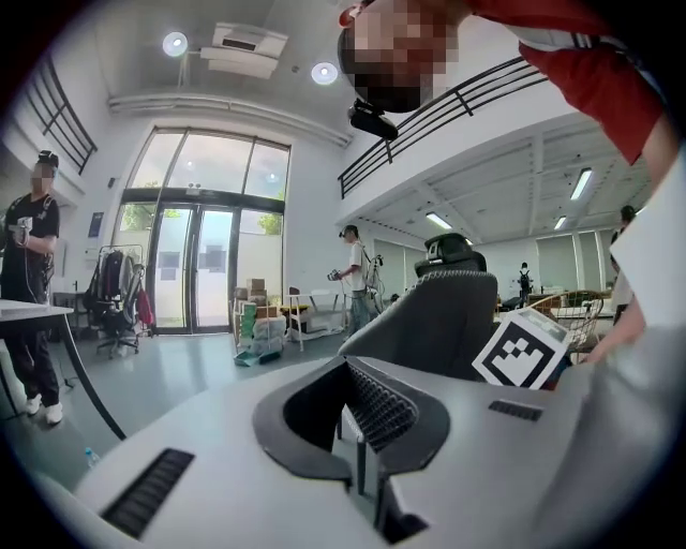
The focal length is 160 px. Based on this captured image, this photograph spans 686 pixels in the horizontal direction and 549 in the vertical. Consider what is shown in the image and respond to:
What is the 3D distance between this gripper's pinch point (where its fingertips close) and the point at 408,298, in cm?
16.8

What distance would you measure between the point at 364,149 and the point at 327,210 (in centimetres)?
169.3

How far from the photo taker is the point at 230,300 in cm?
263.0

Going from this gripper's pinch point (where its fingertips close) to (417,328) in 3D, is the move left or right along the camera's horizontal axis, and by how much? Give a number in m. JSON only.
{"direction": "right", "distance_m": 0.120}

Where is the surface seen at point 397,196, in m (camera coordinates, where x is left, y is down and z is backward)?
(-1.090, -1.621, -3.054)

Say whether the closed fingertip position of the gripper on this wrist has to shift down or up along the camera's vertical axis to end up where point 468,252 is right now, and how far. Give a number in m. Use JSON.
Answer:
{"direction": "up", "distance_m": 0.181}

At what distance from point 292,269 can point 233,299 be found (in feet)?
4.134

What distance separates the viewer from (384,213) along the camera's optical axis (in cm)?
388.5

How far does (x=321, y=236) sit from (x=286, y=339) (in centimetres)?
223.1

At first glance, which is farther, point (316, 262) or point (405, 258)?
point (405, 258)

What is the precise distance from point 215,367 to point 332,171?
455.9cm

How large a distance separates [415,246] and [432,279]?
6.096m

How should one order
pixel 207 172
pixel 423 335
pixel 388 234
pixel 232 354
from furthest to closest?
pixel 388 234 → pixel 207 172 → pixel 232 354 → pixel 423 335

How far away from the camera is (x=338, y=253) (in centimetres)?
375.5

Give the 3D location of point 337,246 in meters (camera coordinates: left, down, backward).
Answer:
(0.163, -0.688, -3.746)

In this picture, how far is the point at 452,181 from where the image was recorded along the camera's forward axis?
2.395m

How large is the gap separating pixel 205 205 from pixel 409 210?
445.3 cm

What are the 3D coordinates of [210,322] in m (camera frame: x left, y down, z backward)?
(2.488, 0.875, -2.462)

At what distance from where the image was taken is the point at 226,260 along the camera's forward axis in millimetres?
2698

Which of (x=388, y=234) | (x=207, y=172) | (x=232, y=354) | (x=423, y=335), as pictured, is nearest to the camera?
(x=423, y=335)

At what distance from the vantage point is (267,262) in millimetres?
3116

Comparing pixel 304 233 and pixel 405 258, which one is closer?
pixel 304 233

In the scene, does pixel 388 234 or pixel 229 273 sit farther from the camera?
pixel 388 234

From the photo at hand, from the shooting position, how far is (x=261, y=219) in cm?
307.4

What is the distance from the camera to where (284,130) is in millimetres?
3026

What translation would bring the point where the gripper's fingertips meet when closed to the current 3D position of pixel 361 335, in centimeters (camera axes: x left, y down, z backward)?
(-2.5, 5.7, -17.7)

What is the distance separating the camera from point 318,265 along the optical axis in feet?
11.393
